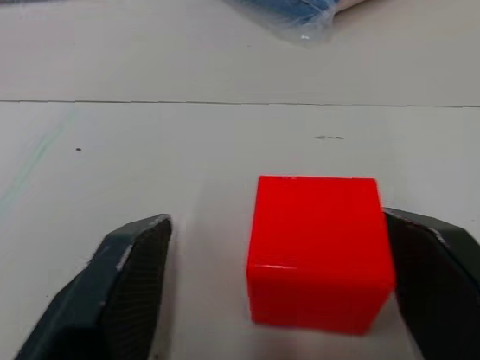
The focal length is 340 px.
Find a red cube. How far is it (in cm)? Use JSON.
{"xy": [321, 273], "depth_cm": 7.3}
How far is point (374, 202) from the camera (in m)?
0.08
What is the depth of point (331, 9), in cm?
18.2
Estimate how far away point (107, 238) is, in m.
0.07
